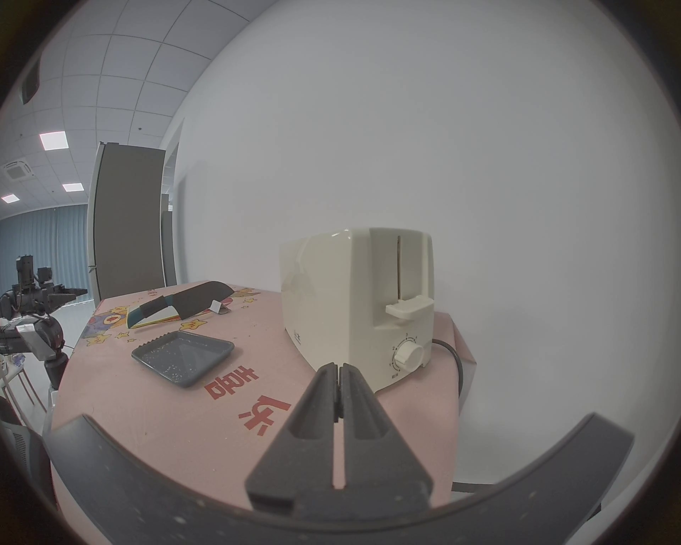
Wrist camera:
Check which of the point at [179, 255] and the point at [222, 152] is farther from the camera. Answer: The point at [179, 255]
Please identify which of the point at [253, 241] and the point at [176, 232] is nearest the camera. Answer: The point at [253, 241]
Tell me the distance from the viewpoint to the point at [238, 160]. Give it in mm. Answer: 668 mm
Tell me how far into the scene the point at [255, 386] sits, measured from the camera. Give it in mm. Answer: 173 mm
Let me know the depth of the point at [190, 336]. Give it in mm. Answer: 256 mm
